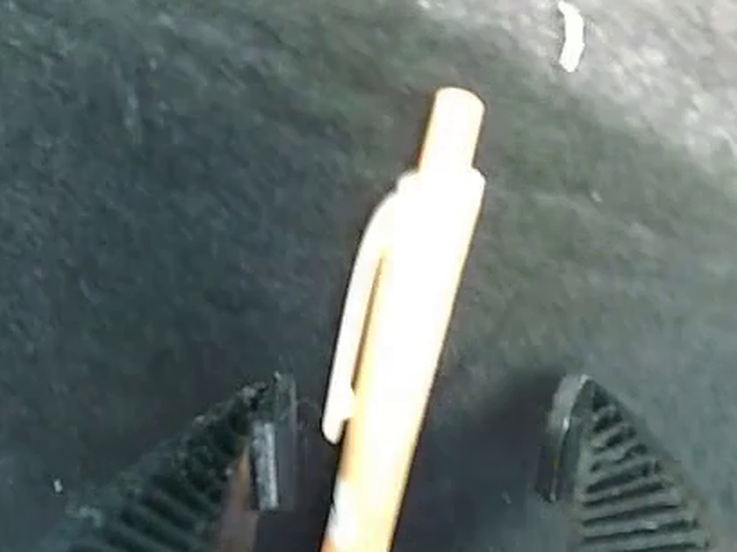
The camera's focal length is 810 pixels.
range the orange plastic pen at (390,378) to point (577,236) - 4 cm
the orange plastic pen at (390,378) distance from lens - 13 cm
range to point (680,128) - 11 cm
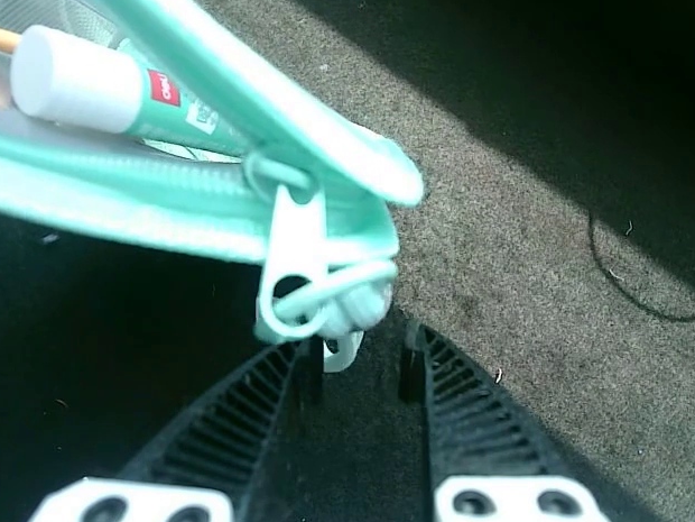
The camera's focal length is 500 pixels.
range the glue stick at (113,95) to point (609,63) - 28 cm
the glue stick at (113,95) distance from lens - 12 cm
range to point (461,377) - 11 cm
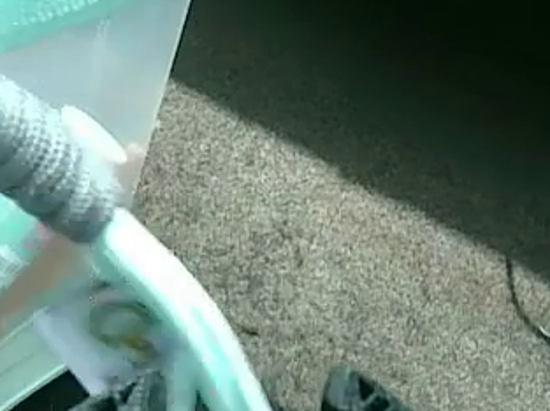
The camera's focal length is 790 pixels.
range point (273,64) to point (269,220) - 8 cm
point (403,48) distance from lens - 38 cm
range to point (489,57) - 38 cm
